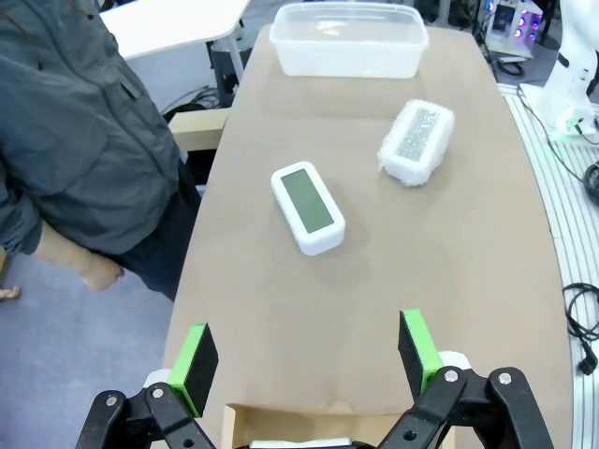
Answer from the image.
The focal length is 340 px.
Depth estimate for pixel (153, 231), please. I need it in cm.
63.9 cm
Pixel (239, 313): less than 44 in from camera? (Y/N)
Y
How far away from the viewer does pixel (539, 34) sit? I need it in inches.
88.8 in
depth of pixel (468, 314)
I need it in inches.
16.8 in
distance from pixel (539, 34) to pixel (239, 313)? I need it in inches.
139.0 in
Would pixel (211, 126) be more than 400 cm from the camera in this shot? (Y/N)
N
